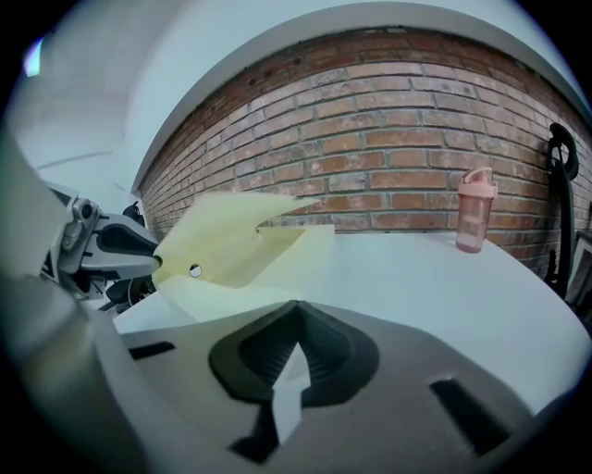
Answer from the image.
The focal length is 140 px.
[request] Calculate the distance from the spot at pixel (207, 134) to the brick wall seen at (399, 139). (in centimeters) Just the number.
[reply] 78.8
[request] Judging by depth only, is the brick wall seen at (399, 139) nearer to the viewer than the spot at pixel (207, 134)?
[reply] Yep.
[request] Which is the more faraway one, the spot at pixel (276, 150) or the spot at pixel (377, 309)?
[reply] spot at pixel (276, 150)
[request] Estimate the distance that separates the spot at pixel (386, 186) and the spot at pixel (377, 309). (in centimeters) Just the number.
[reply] 32.7
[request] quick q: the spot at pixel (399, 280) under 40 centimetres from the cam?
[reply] Yep.
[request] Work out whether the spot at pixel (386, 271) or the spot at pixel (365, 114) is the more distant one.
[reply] spot at pixel (365, 114)
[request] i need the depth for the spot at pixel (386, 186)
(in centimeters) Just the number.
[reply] 34.5
